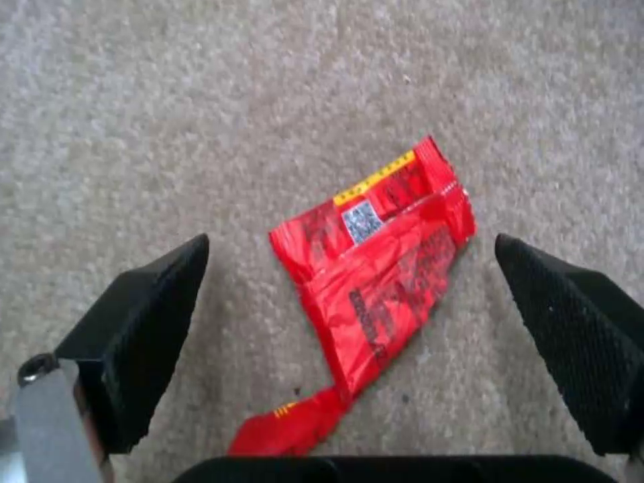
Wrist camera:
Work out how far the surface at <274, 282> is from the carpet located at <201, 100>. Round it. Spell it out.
Seven centimetres.

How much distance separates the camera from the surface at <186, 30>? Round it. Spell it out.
Sixteen centimetres.

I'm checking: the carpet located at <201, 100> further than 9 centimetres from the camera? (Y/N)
Y.

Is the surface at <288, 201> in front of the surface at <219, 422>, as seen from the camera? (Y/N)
N.

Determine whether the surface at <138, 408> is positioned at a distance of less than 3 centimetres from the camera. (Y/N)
N.

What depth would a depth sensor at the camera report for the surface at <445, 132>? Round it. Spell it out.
Fifteen centimetres.

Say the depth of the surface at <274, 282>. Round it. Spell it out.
Thirteen centimetres.

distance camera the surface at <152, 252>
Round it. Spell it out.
Thirteen centimetres.

